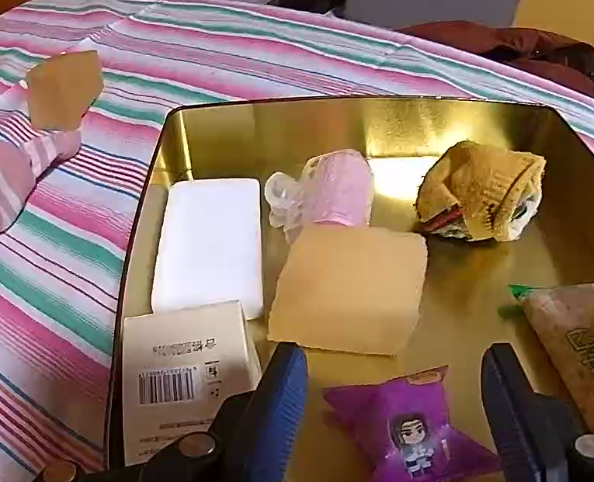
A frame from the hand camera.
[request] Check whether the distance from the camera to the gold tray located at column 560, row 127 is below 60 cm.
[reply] Yes.
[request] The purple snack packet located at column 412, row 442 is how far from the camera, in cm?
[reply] 15.9 cm.
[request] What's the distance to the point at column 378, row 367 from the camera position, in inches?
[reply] 8.7 in.
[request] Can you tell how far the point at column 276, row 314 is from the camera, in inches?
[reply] 8.4 in.
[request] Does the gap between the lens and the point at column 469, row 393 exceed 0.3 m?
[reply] No.
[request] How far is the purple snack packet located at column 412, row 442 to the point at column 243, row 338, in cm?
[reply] 7.2 cm.
